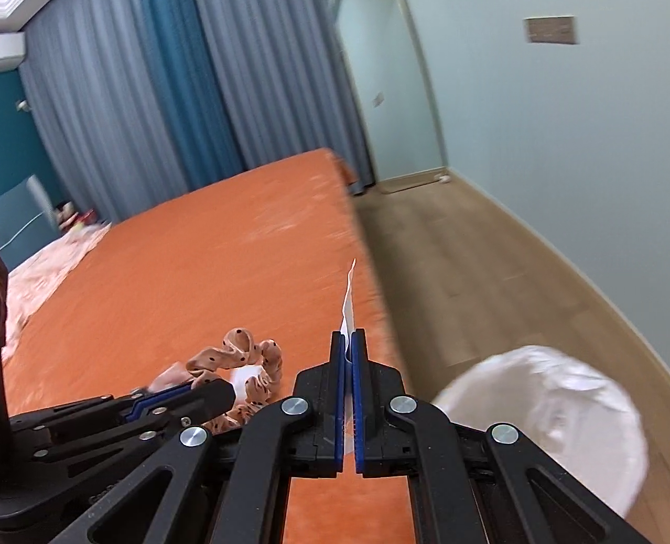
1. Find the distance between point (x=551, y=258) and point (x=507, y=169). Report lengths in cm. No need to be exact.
48 cm
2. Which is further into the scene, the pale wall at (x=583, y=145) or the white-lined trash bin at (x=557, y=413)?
the pale wall
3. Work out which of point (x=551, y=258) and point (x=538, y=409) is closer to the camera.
point (x=538, y=409)
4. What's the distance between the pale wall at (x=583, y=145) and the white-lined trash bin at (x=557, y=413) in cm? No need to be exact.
89 cm
